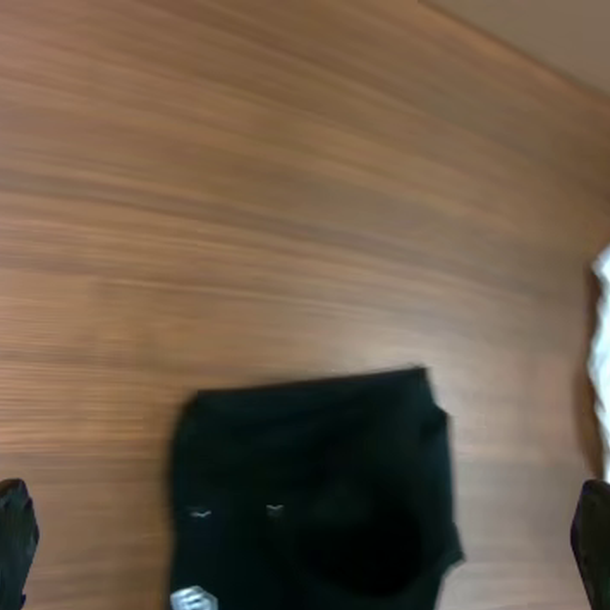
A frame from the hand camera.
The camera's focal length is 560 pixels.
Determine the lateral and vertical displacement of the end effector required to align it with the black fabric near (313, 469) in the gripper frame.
right: 0.004 metres, down: 0.198 metres
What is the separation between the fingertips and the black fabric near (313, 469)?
approx. 0.302 metres
